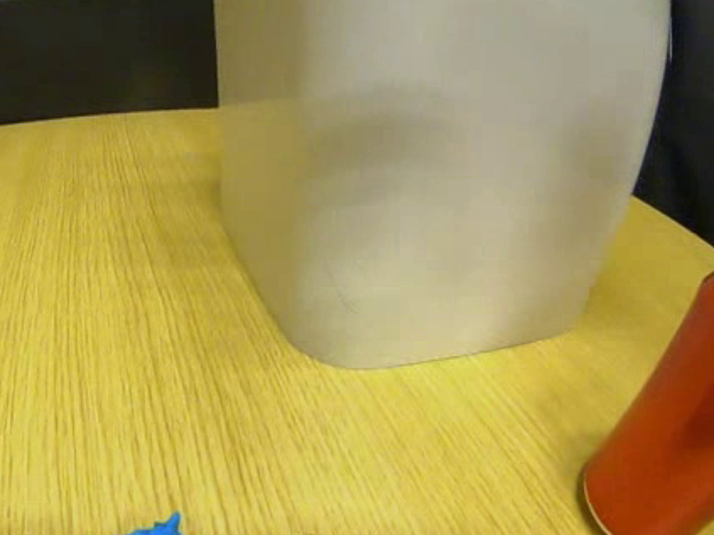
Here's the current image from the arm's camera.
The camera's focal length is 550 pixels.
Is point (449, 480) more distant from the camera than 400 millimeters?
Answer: No
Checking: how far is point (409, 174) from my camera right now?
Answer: 19.1 centimeters.
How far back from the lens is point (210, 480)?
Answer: Roughly 16.8 centimeters.
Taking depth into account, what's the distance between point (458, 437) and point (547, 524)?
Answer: I get 5.6 centimeters.
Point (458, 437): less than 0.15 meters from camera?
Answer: No
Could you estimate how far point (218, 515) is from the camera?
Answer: About 15.5 centimeters from the camera.
